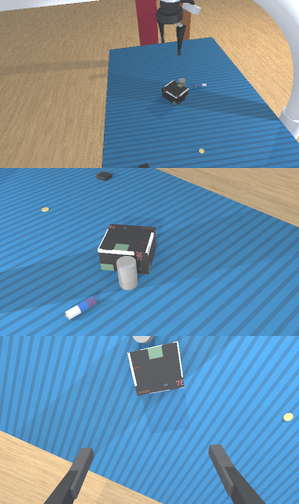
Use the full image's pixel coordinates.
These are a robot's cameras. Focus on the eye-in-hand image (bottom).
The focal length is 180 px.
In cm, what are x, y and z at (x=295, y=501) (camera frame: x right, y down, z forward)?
(37.0, 20.6, 46.2)

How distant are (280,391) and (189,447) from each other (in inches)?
8.67

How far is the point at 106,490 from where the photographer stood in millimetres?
1556

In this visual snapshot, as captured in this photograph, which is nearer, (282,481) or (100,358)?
(100,358)

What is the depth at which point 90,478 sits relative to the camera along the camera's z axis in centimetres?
152.7

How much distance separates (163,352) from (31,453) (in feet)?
5.201

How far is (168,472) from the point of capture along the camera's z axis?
1.544 feet

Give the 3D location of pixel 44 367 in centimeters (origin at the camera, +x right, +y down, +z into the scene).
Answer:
(-23.1, -11.6, 40.3)

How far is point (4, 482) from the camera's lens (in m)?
1.648

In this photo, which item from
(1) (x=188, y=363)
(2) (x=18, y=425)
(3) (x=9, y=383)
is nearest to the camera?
(1) (x=188, y=363)

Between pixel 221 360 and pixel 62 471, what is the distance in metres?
1.556

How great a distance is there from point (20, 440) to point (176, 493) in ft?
4.810

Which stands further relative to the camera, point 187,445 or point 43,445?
point 43,445

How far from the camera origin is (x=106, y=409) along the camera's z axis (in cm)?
42.4

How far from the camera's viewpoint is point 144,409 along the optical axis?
41.5 centimetres

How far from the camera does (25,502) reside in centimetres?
171.6

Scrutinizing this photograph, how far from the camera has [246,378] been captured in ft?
1.207

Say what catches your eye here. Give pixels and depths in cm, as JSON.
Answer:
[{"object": "box", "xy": [156, 368], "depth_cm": 33.0}, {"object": "coin", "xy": [288, 416], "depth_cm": 38.5}]
